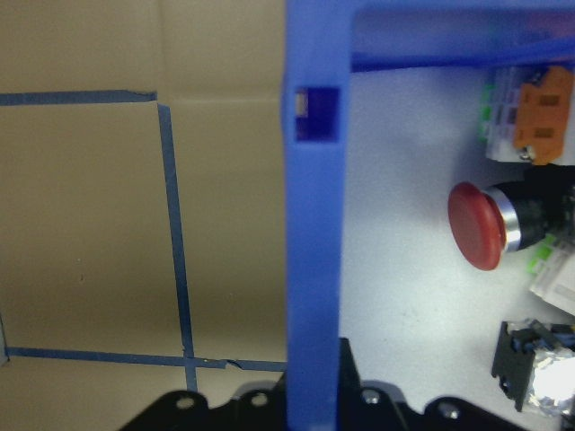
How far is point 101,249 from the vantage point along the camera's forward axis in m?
0.369

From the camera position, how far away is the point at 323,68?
8.6cm

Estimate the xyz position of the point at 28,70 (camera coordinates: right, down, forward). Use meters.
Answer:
(-0.216, -0.119, 0.339)

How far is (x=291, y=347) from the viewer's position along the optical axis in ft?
0.330

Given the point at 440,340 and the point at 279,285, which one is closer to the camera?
the point at 440,340

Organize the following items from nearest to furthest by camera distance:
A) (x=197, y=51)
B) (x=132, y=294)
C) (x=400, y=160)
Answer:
(x=400, y=160), (x=197, y=51), (x=132, y=294)

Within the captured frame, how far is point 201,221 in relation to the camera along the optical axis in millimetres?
350

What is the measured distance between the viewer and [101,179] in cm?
35.3

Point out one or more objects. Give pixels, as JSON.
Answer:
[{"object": "red mushroom button", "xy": [482, 224]}]

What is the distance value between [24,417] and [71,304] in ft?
0.496

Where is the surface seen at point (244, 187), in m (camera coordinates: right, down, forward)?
(-0.038, -0.023, 0.338)

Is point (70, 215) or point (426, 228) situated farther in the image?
point (70, 215)

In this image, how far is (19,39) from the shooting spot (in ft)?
1.096

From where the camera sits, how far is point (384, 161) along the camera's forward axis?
24.8cm

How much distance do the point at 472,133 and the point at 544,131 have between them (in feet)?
0.143

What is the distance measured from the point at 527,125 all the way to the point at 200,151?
0.231 m

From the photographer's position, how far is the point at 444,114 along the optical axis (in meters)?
0.237

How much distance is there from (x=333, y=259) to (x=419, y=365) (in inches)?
8.93
